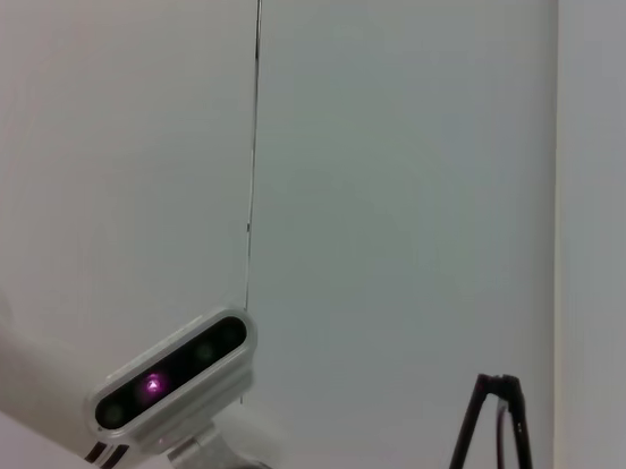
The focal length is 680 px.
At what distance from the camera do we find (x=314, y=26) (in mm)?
807

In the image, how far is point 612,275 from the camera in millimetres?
790

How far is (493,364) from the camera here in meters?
0.876

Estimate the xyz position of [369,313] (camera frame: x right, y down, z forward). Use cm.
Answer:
(6.9, 9.8, 84.6)

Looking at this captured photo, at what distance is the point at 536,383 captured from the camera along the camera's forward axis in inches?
34.92

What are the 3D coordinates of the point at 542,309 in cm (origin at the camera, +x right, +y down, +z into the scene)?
(30.1, 9.9, 89.1)

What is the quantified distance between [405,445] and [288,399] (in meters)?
0.159

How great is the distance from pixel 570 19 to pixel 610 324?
1.221 feet

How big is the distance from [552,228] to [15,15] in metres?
0.683

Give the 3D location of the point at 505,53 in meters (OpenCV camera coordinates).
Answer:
(0.237, -0.223, 0.844)

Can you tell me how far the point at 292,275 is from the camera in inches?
32.66

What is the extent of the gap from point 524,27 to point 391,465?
0.565 meters

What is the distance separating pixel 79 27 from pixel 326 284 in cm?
40.1

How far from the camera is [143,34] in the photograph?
2.564 feet

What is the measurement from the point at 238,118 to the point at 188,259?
17.5 cm

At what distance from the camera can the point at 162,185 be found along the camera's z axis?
801 mm

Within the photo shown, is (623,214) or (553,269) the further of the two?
(553,269)

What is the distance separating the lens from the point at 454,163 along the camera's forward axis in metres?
0.854

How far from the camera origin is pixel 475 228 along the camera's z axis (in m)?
0.867
